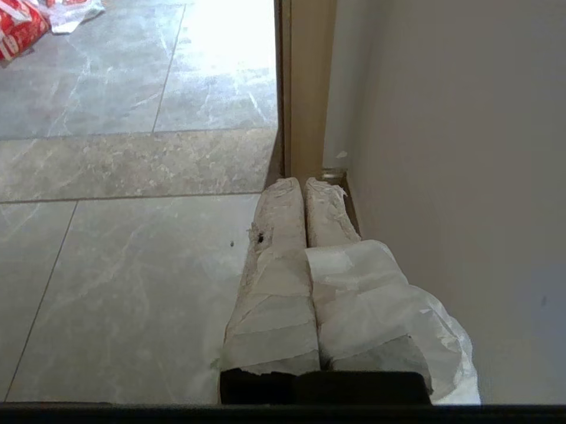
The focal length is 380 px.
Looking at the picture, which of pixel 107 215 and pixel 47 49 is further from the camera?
pixel 47 49

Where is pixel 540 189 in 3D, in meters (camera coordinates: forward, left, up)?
(0.275, -0.181, 0.016)

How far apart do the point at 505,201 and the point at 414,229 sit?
0.20 metres

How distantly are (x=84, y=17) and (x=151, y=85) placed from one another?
58.1 centimetres

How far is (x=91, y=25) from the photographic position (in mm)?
1500

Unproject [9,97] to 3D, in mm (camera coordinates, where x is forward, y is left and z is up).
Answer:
(1221, 906, 380)

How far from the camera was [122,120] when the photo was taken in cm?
114.2

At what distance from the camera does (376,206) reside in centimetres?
67.9

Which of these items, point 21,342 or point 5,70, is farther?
point 5,70

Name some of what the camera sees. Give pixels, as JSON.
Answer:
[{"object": "trash bag", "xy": [391, 294]}]

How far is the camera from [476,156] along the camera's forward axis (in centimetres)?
35.2

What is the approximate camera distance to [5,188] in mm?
983

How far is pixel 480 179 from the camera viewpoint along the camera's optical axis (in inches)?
13.68

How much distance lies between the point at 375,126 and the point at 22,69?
132.0 centimetres

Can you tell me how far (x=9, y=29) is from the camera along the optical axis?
1.29 meters

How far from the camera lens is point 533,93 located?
27.7 cm

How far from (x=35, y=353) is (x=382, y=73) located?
2.690 feet

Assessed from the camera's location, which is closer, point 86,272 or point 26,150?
point 86,272
